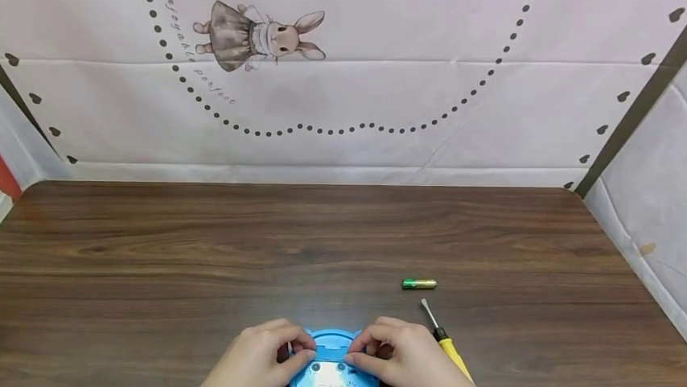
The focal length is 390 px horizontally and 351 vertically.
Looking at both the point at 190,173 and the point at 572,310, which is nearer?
the point at 572,310

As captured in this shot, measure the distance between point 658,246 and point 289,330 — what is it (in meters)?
0.543

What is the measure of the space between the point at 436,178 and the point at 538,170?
186 millimetres

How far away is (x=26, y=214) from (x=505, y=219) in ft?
2.635

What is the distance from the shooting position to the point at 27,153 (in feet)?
2.028

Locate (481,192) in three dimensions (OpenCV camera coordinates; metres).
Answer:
(0.248, 0.000, 0.732)

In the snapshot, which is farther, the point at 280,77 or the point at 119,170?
the point at 119,170

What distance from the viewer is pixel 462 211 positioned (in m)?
0.692

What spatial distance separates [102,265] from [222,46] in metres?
0.389

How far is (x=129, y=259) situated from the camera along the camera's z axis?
22.01 inches

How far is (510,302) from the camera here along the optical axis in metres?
0.562

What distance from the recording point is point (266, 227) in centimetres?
62.7

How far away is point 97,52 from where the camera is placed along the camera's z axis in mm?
512

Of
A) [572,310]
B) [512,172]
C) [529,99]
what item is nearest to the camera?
[572,310]

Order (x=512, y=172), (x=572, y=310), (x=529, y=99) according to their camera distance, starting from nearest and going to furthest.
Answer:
(x=572, y=310) → (x=529, y=99) → (x=512, y=172)

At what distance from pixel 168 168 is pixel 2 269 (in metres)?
0.296

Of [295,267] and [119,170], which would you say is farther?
[119,170]

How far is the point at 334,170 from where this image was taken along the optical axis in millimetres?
706

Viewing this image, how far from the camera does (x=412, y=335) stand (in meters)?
0.407

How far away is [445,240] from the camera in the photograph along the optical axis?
0.636 m

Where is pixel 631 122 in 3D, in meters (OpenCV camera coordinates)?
(0.460, -0.125, 0.680)

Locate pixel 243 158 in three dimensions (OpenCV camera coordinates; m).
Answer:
(-0.172, -0.066, 0.664)

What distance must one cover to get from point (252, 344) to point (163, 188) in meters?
0.445
